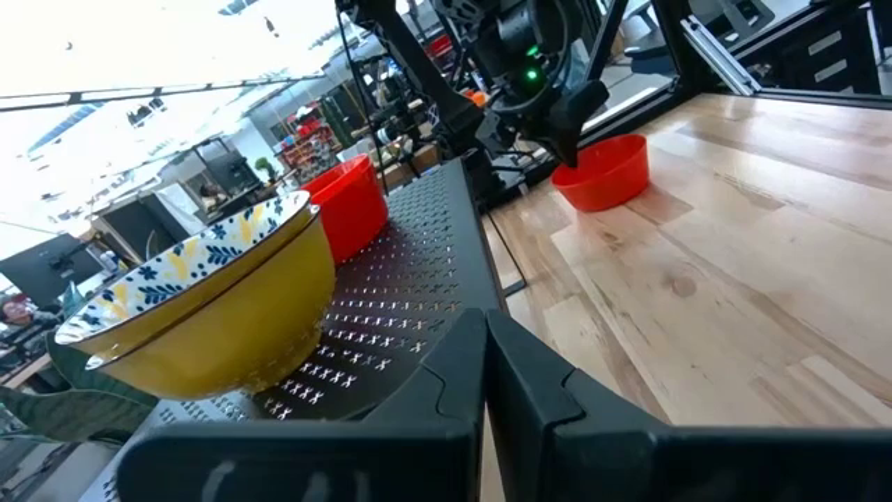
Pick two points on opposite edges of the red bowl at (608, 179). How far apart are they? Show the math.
Real size ≈ 10.5 cm
Edge pixels: (559, 190), (647, 160)
Apparent size = √((647 − 559)² + (190 − 160)²) = 93 px
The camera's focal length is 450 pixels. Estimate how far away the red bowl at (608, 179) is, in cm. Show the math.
Distance from the camera = focal length × real size ÷ apparent size = 450 × 10.5 ÷ 93 = 50.8 cm
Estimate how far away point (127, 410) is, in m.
0.333
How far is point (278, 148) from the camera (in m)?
4.920
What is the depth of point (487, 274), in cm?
19.8
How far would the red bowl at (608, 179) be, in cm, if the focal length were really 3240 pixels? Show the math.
Distance from the camera = focal length × real size ÷ apparent size = 3240 × 10.5 ÷ 93 = 365.8 cm
